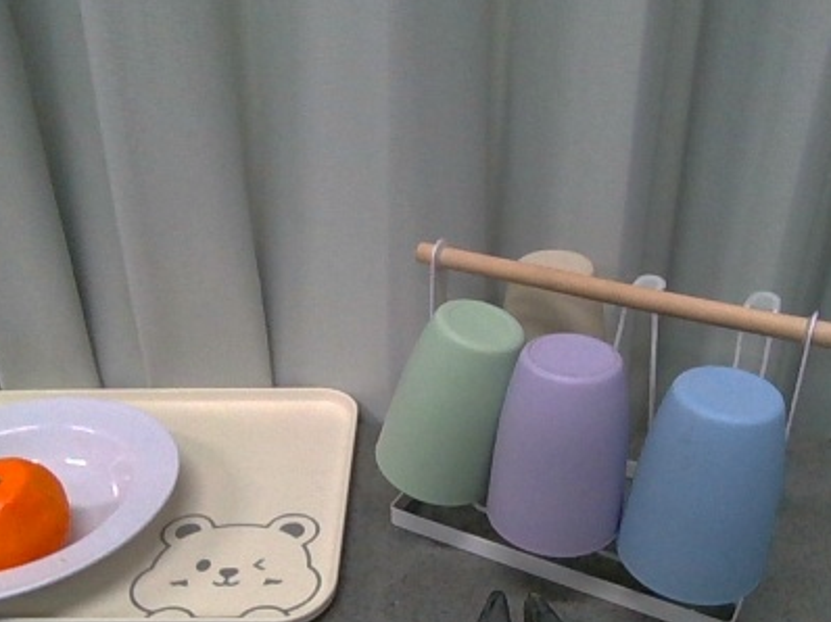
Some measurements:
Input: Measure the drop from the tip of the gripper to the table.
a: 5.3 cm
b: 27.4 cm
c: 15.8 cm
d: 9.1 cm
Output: b
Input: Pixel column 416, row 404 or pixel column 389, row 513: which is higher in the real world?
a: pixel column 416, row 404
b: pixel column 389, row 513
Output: a
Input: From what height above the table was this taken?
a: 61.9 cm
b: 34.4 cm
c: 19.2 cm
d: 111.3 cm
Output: b
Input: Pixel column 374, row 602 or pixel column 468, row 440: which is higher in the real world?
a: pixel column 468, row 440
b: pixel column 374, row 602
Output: a
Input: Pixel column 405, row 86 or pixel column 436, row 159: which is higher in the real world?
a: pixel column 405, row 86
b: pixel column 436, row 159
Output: a
